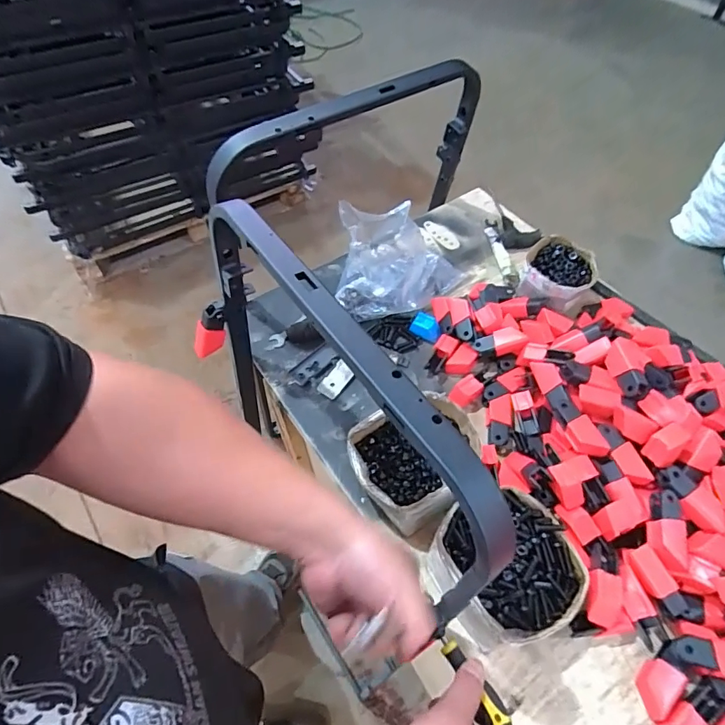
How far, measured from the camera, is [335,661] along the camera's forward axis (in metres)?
1.156

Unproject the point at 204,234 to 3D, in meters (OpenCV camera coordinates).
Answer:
(-0.676, -0.548, 2.026)

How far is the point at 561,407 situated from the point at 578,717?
1.170ft

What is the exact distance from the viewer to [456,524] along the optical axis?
0.554 m

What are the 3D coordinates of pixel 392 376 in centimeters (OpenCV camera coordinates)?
(2.5, 1.2, 38.2)

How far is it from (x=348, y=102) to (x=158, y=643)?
67.6 cm

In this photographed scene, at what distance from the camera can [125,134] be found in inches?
68.63

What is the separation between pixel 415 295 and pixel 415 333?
7.0cm

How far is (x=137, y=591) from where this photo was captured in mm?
310

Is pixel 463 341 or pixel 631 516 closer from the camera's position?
pixel 631 516

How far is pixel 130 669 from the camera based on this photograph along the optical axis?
0.858 feet

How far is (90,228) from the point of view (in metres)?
1.800

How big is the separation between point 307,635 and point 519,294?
0.978 m

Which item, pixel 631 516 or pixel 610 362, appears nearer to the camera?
pixel 631 516

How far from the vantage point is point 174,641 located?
0.993 feet

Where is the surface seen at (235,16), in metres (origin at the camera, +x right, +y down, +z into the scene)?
(-0.441, -1.201, 1.640)

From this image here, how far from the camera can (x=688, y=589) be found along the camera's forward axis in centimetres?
56.1

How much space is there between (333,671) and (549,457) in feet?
2.830

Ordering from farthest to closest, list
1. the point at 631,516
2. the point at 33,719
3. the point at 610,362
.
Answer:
the point at 610,362
the point at 631,516
the point at 33,719

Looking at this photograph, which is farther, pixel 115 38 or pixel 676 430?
pixel 115 38

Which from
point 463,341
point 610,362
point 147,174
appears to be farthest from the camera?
point 147,174

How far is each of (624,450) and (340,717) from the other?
3.182ft

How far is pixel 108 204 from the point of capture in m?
1.810
